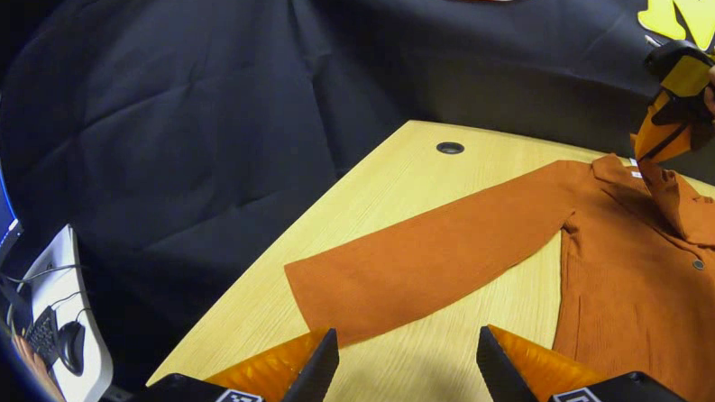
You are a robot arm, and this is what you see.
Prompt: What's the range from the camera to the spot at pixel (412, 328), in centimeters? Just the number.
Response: 21.9

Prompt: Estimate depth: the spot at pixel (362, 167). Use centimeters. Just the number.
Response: 48.4

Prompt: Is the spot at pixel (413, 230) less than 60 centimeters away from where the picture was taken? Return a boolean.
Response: true

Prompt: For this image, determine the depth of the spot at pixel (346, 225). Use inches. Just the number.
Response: 13.9

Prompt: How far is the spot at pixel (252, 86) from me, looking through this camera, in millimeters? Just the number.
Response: 562

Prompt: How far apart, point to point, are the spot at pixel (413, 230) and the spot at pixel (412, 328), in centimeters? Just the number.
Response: 13.8

